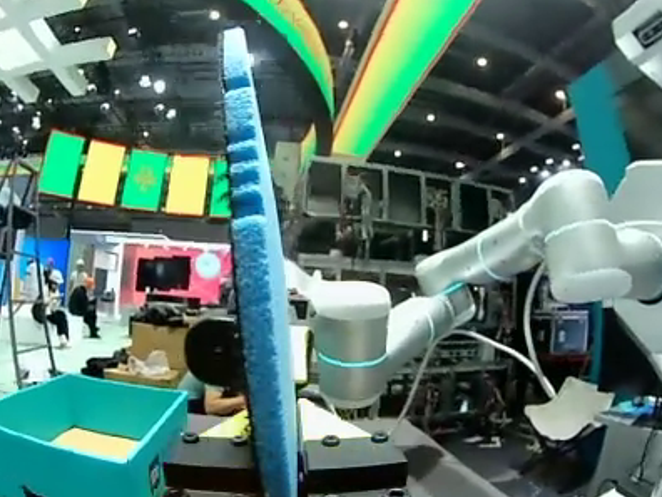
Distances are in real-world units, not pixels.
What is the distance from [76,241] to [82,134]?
228.5 centimetres

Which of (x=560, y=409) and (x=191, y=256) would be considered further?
(x=191, y=256)

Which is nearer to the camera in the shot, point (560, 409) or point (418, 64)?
point (560, 409)

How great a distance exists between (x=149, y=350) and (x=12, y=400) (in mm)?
2604

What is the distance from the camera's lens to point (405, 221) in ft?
8.532

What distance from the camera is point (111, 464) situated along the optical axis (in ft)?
0.989

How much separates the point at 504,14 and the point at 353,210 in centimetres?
419.1

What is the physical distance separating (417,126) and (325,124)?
1.773m

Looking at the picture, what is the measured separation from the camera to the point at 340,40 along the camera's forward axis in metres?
5.089

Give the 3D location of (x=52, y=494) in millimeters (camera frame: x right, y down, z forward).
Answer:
(-363, 321, 269)

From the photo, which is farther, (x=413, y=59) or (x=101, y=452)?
(x=413, y=59)

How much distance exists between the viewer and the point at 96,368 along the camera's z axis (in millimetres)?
2463

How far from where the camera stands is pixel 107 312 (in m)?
5.787

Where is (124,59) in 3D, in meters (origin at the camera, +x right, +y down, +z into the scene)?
(-3.420, -3.330, 4.674)

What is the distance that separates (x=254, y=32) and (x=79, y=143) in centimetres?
450.6

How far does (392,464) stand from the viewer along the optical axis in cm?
6.3

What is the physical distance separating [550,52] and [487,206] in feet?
13.220

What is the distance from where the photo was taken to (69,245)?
564.3 centimetres

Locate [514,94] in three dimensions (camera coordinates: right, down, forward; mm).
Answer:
(3349, -2819, 5382)

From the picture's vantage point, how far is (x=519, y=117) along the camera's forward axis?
582.2cm

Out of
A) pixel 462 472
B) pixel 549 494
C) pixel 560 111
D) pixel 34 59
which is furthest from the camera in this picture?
pixel 560 111

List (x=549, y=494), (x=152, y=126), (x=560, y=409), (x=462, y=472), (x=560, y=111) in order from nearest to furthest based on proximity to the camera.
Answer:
(x=462, y=472), (x=549, y=494), (x=560, y=409), (x=560, y=111), (x=152, y=126)

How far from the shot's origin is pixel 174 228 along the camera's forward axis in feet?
21.452
